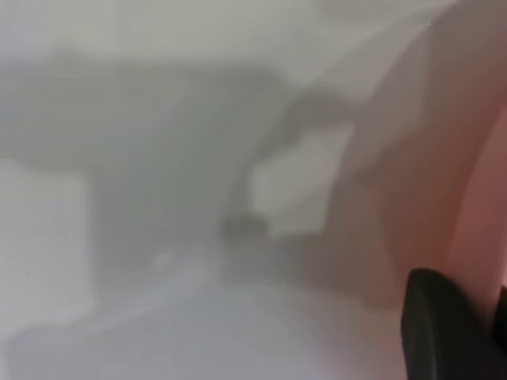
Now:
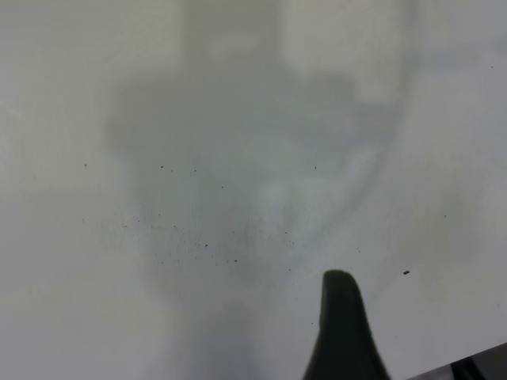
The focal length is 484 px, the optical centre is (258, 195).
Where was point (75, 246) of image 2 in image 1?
out of view
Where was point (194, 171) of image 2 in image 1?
out of view
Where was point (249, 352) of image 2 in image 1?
out of view
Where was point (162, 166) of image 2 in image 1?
out of view
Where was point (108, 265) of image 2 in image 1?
out of view
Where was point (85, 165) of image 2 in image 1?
out of view
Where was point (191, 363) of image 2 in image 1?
out of view
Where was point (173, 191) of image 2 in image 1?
out of view
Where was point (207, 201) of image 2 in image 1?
out of view
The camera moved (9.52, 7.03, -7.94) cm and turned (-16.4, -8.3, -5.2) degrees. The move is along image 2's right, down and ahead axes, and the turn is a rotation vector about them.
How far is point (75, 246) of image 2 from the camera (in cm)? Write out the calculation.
Match in image 1: out of view, so can't triangulate
Estimated depth ≈ 28.2 cm
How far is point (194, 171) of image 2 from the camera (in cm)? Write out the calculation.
Match in image 1: out of view, so can't triangulate
Estimated depth ≈ 27.0 cm
